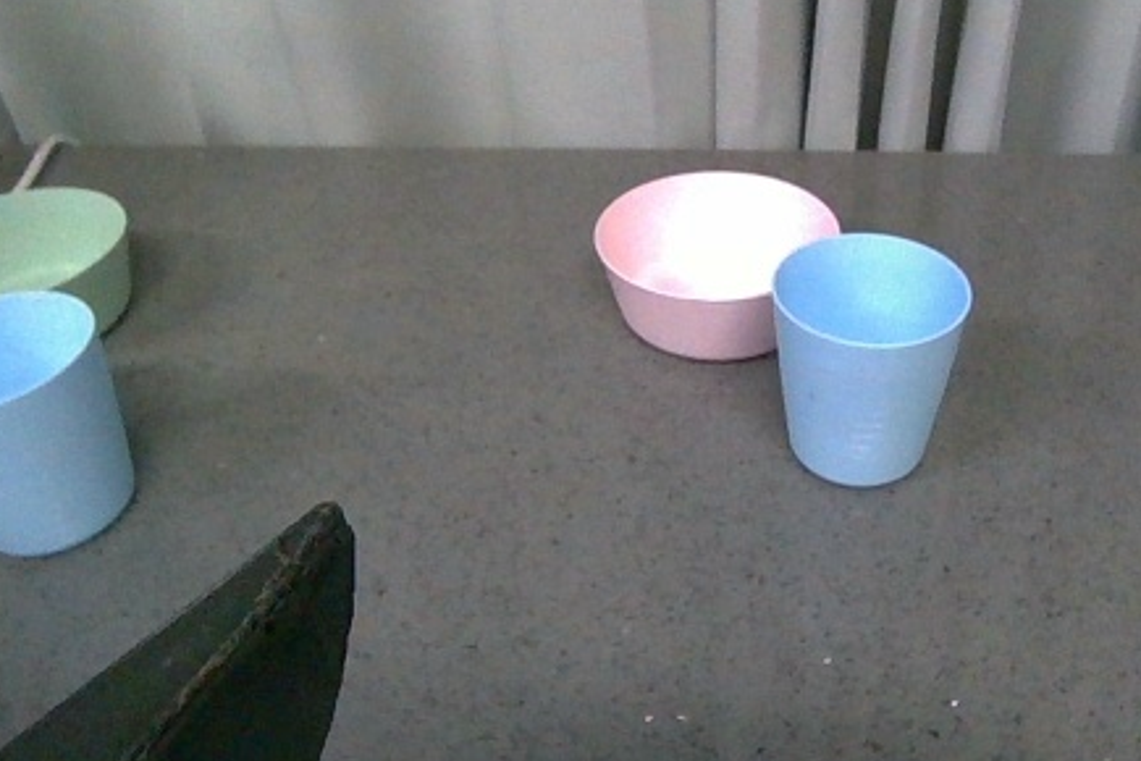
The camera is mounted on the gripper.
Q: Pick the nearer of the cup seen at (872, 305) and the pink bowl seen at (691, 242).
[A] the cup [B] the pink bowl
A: A
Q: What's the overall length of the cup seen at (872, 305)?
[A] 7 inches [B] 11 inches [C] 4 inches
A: C
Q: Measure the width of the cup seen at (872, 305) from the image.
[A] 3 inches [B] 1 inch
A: A
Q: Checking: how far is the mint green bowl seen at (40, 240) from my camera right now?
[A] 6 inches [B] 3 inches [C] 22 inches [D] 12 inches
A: C
